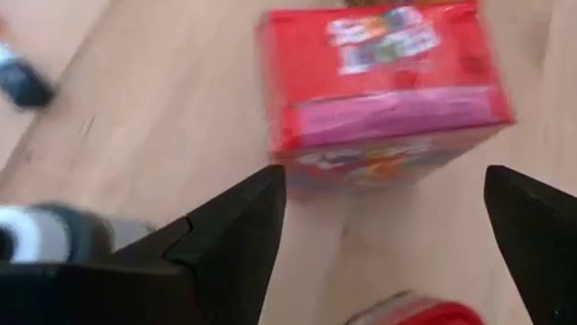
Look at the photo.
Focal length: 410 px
Once the photo is flipped left to right, which side of the frame holds the red-lidded container at <413, 315>, left or right?
Answer: Left
To get the red-lidded container at <413, 315> more centred, should the arm rotate the camera a bit right?
Answer: Yes
